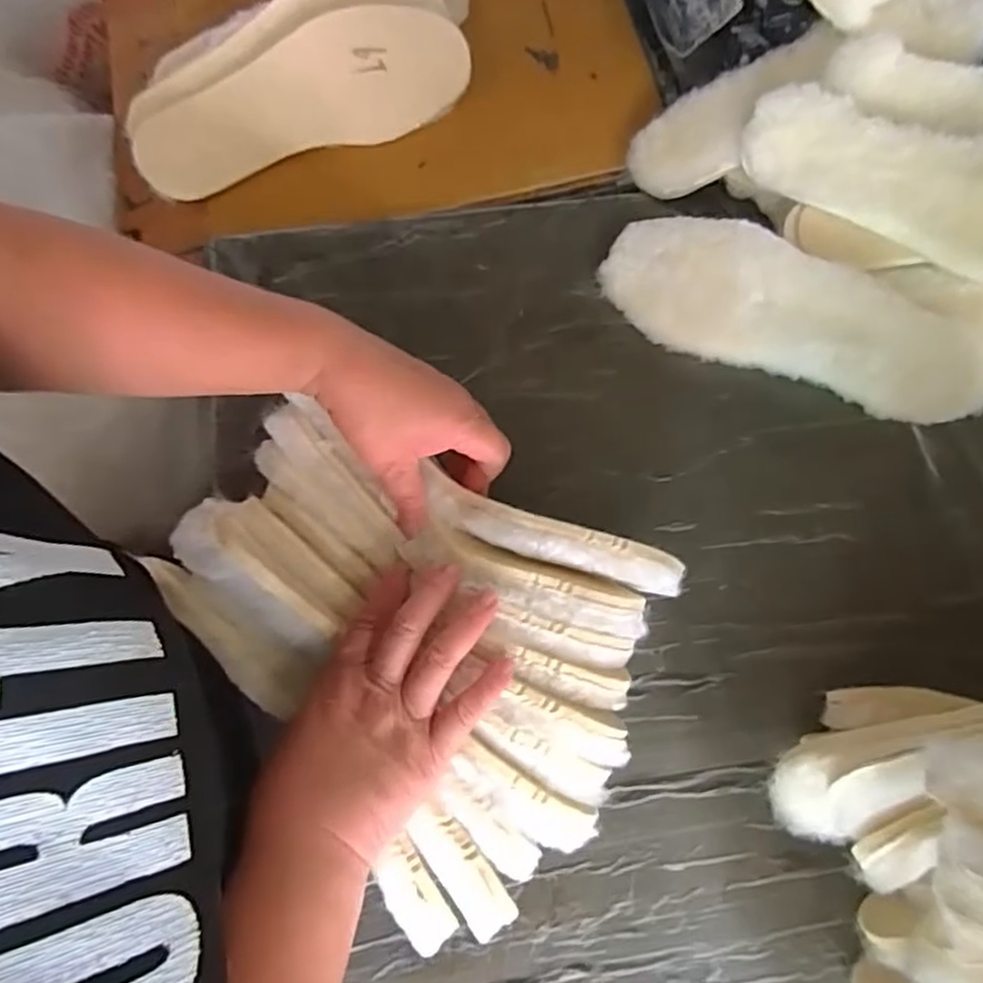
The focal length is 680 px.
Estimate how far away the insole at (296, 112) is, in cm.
56.6
